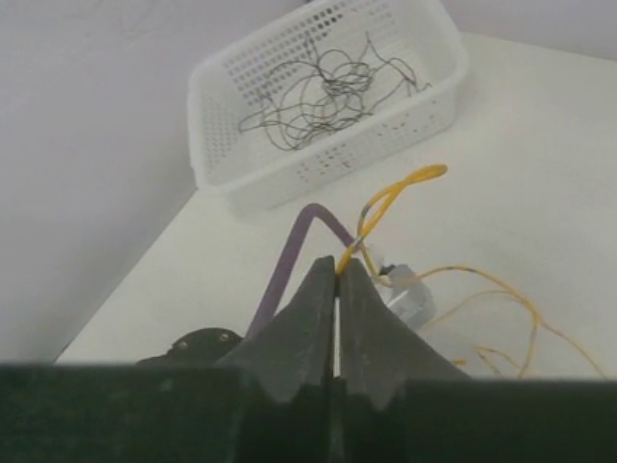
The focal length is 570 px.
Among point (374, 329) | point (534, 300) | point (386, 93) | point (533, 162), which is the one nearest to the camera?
point (374, 329)

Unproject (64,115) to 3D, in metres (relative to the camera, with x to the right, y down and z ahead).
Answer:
(-0.308, -0.147, 0.728)

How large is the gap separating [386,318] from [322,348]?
0.055ft

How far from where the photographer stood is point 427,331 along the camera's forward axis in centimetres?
57.5

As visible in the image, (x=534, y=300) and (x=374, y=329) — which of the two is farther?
(x=534, y=300)

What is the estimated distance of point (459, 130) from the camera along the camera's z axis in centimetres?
68.9

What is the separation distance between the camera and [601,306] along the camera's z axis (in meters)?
0.513

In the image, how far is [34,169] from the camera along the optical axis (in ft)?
2.391

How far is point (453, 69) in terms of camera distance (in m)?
0.626

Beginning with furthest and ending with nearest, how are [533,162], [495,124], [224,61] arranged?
[224,61], [495,124], [533,162]

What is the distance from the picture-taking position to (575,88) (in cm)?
64.9

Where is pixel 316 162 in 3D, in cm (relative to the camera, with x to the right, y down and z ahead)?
(1.0, -8.1, 66.6)

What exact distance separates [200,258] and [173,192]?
0.562 feet

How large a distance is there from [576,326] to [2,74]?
0.672 metres

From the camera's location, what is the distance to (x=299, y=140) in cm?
78.1

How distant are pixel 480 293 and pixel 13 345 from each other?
24.94 inches

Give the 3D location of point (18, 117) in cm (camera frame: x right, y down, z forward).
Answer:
(-34.6, -13.7, 69.0)

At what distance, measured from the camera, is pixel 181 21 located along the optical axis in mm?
788

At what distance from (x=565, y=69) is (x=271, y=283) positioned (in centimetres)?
44.0

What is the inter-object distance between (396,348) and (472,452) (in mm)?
57

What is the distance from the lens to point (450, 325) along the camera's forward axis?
1.863 feet

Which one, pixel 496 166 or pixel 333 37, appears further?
pixel 333 37

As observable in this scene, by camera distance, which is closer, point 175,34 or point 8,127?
point 8,127
